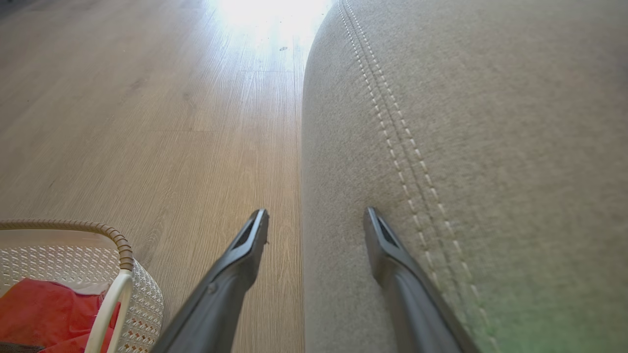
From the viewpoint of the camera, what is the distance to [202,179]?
0.489 meters

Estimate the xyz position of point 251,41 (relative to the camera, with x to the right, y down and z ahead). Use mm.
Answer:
(-218, -473, 853)

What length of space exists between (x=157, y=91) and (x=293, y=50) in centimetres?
43.4

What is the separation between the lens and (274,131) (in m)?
0.576

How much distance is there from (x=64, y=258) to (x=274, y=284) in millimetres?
262

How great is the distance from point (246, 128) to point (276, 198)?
0.697 ft

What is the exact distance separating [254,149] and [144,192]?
22.9 cm

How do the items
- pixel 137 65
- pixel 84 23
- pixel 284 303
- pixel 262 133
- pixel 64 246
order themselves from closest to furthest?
1. pixel 64 246
2. pixel 284 303
3. pixel 262 133
4. pixel 137 65
5. pixel 84 23

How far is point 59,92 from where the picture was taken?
663 millimetres

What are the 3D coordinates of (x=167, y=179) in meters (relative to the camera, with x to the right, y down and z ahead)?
(-0.294, 0.008, 0.486)

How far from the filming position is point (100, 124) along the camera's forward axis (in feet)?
1.905

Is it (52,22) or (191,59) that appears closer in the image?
(191,59)

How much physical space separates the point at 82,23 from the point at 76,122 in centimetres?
76.3

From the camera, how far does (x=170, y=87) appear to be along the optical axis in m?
0.680

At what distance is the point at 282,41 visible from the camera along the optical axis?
85.6cm

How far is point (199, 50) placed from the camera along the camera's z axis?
81.3 centimetres

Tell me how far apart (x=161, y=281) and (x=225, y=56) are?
0.694 m

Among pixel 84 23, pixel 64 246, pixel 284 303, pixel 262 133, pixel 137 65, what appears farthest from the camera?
pixel 84 23

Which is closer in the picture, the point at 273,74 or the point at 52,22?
the point at 273,74

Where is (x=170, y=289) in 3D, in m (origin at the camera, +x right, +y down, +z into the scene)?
(-0.213, 0.169, 0.356)

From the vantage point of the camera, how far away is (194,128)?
1.891 ft

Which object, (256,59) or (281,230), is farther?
(256,59)

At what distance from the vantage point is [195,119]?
594mm
